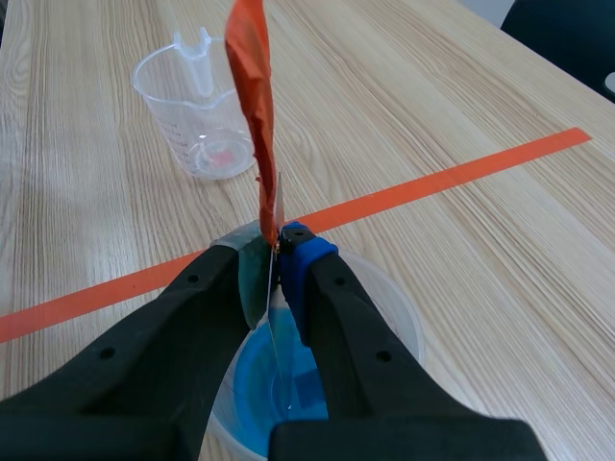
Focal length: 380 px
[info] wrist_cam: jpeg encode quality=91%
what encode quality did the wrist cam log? it logged an encode quality of 91%.
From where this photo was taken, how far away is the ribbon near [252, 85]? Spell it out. seven centimetres
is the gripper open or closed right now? it's closed, with its fingertips pinched together.
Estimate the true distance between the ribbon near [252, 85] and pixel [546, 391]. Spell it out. twenty-four centimetres
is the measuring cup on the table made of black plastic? no, it's clear
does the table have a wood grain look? yes, it has a light wood grain.
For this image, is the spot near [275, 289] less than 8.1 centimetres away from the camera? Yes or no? no
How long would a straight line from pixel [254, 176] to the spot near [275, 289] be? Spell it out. twenty-two centimetres
